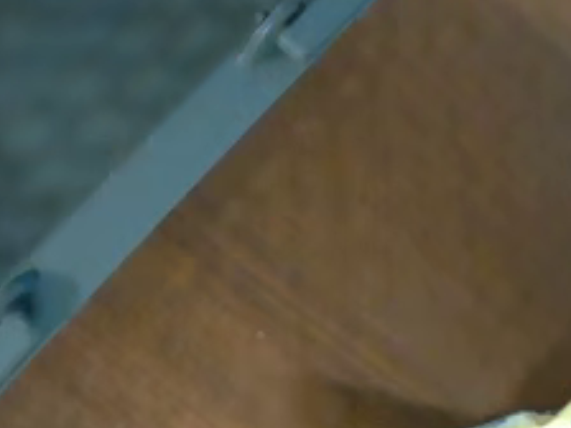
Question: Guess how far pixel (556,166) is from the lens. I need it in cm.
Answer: 53.4cm

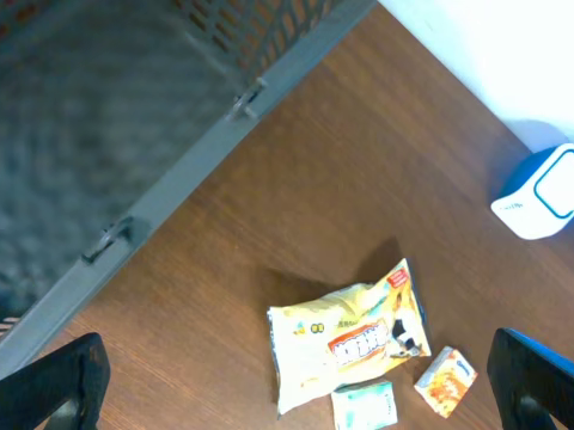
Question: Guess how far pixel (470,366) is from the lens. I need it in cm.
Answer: 51.8cm

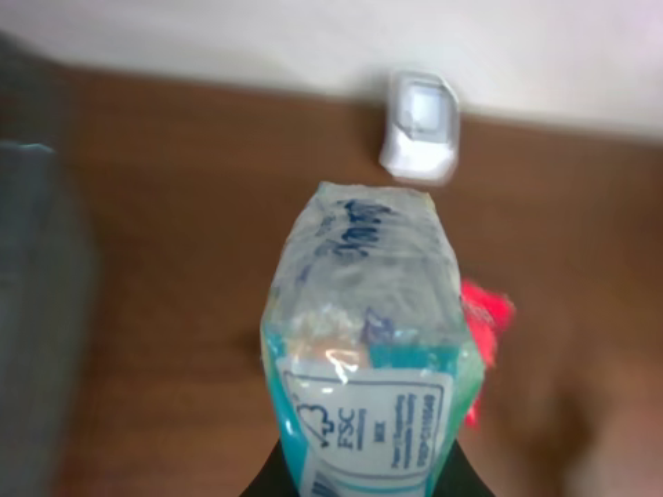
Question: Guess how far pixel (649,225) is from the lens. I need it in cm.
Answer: 71.9cm

